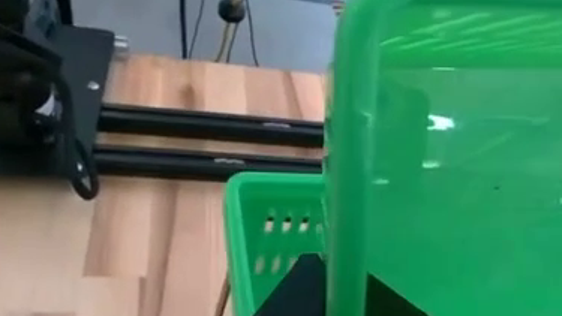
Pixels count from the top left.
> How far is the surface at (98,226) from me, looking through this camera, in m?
0.38 m
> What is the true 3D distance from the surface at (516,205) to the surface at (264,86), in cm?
40 cm
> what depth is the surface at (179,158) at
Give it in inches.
17 in
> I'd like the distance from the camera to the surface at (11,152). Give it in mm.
386 mm
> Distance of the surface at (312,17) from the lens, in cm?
233 cm
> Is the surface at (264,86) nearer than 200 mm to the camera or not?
no
